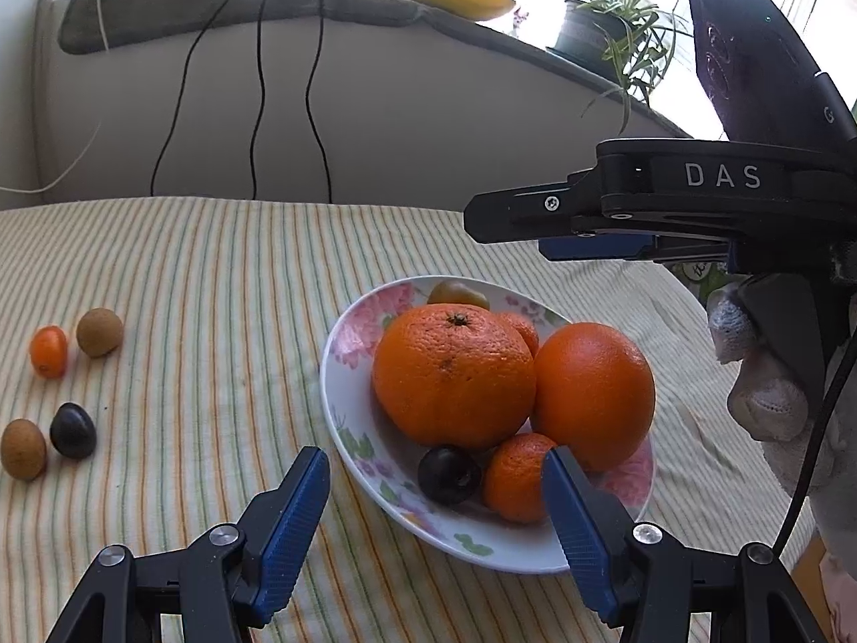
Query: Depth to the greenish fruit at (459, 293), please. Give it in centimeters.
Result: 21.8 cm.
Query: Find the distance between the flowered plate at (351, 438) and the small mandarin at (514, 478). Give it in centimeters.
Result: 6.5 cm.
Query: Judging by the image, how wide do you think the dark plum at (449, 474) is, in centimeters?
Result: 2.6 cm.
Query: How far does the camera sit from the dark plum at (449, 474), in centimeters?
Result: 15.1 cm.
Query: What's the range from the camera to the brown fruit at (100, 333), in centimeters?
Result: 15.7 cm.
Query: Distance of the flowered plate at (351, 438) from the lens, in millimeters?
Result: 152 mm.
